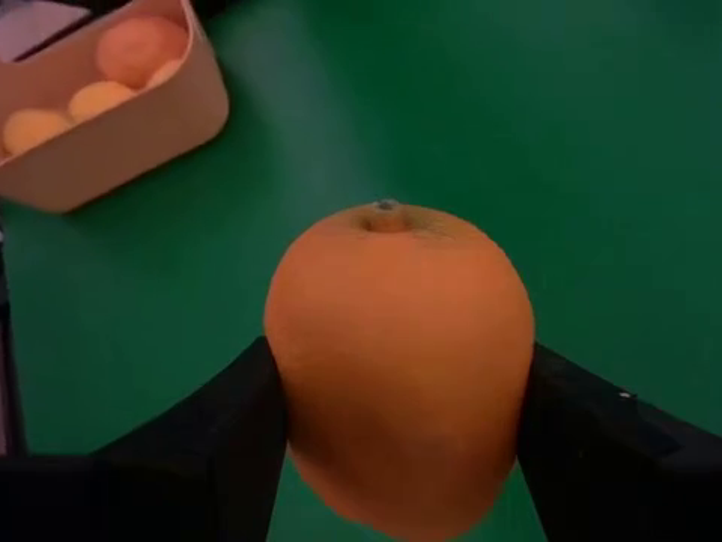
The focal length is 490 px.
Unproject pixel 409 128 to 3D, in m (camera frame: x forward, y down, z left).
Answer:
(0.344, -0.099, -0.034)

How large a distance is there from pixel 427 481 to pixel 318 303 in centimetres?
3.7

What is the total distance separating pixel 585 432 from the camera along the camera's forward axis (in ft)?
0.238

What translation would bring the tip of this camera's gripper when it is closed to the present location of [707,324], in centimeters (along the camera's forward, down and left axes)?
(14.6, 0.8, -17.1)

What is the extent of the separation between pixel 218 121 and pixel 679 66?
314 mm

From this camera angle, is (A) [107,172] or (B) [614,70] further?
(A) [107,172]

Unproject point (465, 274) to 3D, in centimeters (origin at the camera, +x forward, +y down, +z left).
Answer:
(8.4, 0.1, -1.8)

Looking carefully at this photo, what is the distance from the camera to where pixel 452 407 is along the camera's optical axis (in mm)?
82

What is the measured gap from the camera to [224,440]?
0.064 metres

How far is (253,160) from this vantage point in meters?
0.371

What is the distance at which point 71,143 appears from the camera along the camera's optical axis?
32.9 centimetres

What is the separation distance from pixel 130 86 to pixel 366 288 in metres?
0.387

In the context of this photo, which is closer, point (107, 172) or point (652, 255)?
point (652, 255)

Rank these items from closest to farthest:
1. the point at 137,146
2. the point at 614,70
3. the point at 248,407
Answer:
1. the point at 248,407
2. the point at 614,70
3. the point at 137,146

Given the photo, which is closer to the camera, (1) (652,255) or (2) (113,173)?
(1) (652,255)

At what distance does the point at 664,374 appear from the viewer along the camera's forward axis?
0.829 ft

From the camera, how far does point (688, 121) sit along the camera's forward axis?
0.965ft

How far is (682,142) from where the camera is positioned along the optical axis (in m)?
0.291

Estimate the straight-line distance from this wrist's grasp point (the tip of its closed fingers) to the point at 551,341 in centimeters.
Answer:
19.1

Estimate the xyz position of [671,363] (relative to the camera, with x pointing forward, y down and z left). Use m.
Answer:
(0.254, 0.048, -0.160)

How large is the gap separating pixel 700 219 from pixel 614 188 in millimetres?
47

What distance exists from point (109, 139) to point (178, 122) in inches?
1.89

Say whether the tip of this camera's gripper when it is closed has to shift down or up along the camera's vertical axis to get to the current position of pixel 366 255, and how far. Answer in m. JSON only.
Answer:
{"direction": "up", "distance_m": 0.022}

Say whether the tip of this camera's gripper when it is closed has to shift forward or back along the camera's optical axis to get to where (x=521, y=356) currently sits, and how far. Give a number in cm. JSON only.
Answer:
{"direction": "back", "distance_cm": 2.1}

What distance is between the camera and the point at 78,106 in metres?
0.363

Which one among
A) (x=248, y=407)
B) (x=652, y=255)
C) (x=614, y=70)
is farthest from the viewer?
(x=614, y=70)
